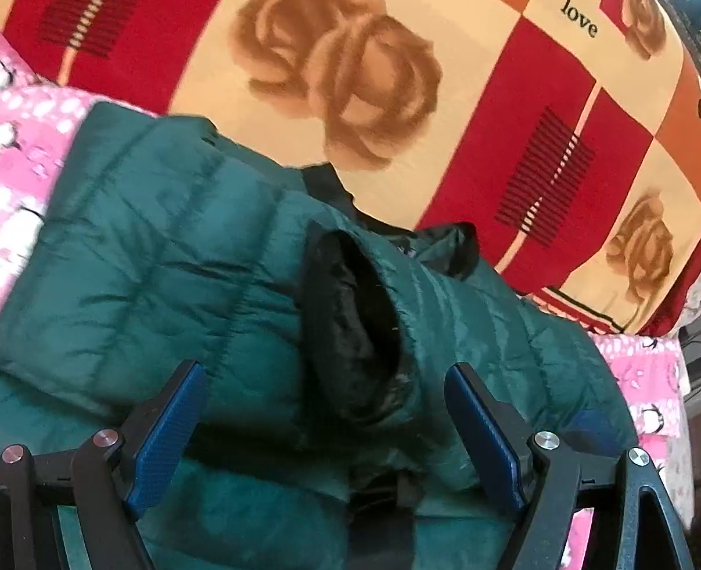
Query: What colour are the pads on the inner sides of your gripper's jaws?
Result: The pads are blue.
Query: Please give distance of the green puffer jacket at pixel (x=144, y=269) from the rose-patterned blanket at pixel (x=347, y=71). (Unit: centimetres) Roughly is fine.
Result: 24
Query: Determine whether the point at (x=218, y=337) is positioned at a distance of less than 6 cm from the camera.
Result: no
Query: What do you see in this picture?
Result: A dark green quilted jacket lies folded in front of a rose-patterned fabric and on top of a pink printed one, with two blue-padded gripper jaws in the foreground.
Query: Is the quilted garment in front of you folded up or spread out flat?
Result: It is folded up, with a sleeve lying across the top.
